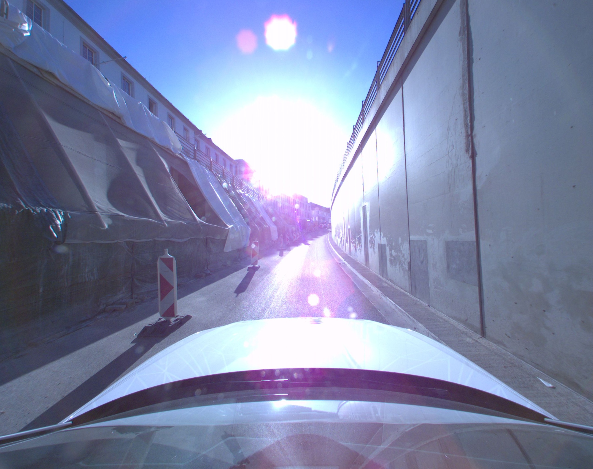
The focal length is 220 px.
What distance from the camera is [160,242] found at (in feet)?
20.3

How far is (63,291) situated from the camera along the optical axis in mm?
3768

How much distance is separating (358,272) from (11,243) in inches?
309

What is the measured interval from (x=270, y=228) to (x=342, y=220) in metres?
7.60

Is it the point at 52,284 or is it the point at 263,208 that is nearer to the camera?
the point at 52,284

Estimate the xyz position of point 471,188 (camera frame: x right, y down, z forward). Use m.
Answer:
(2.35, -0.61, 3.05)

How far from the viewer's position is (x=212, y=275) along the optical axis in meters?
8.31

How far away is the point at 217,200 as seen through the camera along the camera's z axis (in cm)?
1199

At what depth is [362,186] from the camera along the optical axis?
29.5 ft

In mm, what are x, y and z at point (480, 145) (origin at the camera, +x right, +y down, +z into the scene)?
(2314, -1109, 2857)

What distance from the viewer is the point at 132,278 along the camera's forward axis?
5283mm

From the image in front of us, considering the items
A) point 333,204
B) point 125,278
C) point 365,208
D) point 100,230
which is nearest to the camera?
point 100,230

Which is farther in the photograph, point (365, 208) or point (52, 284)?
point (365, 208)

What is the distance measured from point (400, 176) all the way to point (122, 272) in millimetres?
6731

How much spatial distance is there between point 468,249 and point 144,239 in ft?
22.3

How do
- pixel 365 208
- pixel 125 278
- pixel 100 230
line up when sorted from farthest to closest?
pixel 365 208 → pixel 125 278 → pixel 100 230

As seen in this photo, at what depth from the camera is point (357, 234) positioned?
34.9 ft

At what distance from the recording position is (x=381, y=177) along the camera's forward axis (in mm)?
6665

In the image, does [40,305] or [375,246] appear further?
[375,246]

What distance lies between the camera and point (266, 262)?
1162cm

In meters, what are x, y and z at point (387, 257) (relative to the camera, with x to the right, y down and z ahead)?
(2.52, 0.69, 6.40)

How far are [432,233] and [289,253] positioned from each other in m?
11.9

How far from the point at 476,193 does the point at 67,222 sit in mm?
6315
